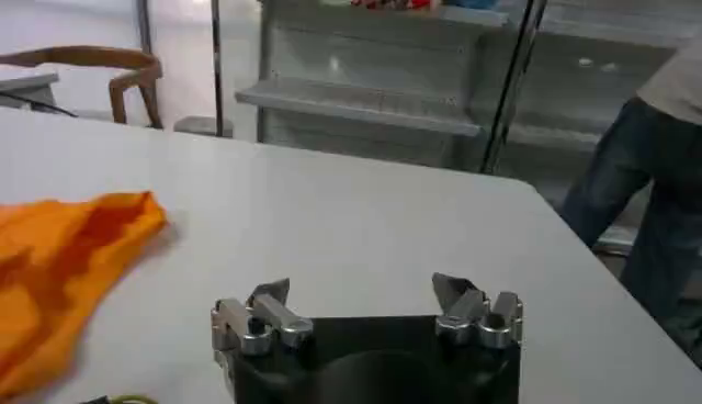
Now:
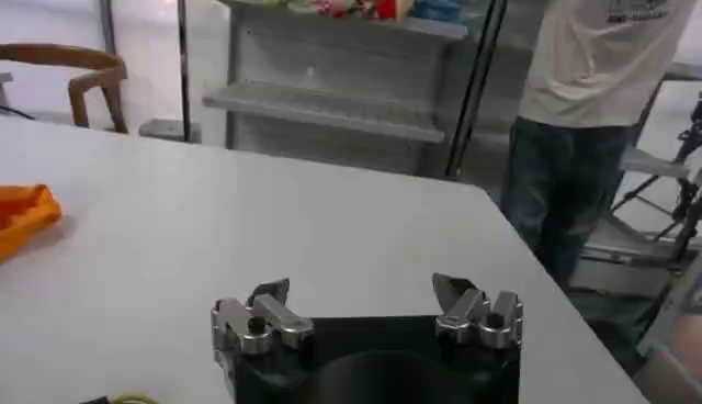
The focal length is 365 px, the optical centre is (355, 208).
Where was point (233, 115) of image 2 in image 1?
[264, 112]
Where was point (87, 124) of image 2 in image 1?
[125, 121]
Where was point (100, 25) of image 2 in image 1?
[137, 26]
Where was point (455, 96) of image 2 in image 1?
[491, 87]
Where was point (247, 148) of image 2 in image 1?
[277, 143]
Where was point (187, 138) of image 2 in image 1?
[219, 134]
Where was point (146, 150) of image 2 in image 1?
[183, 145]
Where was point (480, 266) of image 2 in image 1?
[532, 266]
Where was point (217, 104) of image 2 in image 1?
[249, 100]
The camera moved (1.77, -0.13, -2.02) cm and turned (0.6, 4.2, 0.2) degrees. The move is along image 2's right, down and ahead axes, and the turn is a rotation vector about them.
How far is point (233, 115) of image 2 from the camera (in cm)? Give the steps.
In image 1: (264, 112)
Lens distortion: small
Without the rotation = (264, 112) rotated by (-0.6, -4.2, -0.2) degrees = (235, 114)
Parallax in x = 235 − 233 = 2 px, too small to triangulate
Depth ≈ 169.1 cm
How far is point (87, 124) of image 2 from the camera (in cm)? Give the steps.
In image 1: (125, 121)
Lens distortion: small
Without the rotation = (125, 121) rotated by (-0.6, -4.2, -0.2) degrees = (86, 122)
Parallax in y = 122 − 124 = -2 px, too small to triangulate
Depth ≈ 139.7 cm
